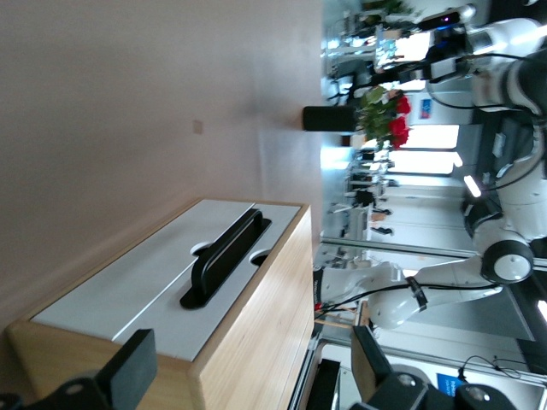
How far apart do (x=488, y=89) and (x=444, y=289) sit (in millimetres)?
506

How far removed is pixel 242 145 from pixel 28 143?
478 mm

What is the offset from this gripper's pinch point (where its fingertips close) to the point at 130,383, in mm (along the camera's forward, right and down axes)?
(-41, -45, 4)

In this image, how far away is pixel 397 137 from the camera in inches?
42.75

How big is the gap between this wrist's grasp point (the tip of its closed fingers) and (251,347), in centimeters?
18.8

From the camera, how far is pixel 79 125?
363 mm

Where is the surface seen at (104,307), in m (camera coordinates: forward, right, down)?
(0.335, -0.175, 0.100)

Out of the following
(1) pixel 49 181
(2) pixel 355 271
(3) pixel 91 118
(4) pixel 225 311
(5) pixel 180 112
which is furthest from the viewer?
(2) pixel 355 271

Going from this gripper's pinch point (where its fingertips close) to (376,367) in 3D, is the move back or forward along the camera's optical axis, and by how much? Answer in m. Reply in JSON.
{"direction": "back", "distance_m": 0.050}

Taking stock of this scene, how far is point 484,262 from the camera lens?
814mm

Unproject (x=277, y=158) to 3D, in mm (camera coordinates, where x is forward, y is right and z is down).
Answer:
(999, 3, -151)

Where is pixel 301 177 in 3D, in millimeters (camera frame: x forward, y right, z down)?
(1284, 97, -122)

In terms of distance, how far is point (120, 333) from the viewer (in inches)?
11.61

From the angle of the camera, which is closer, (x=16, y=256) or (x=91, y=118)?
(x=16, y=256)

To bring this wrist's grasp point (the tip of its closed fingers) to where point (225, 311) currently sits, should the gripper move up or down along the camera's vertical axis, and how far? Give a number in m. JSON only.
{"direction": "down", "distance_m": 0.033}

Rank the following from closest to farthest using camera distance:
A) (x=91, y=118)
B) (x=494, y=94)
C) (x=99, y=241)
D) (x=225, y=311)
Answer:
(x=225, y=311)
(x=91, y=118)
(x=99, y=241)
(x=494, y=94)

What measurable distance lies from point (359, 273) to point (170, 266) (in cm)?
69.9

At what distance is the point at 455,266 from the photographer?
2.927 feet

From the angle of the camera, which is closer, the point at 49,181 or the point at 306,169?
the point at 49,181

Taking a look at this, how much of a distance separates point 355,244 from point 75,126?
144.5cm

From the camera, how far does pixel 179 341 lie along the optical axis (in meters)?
0.278

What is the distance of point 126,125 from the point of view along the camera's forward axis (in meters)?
0.427

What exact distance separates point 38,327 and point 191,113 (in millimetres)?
380

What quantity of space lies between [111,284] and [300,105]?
979 mm

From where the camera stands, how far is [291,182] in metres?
1.159

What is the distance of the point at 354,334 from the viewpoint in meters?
0.141
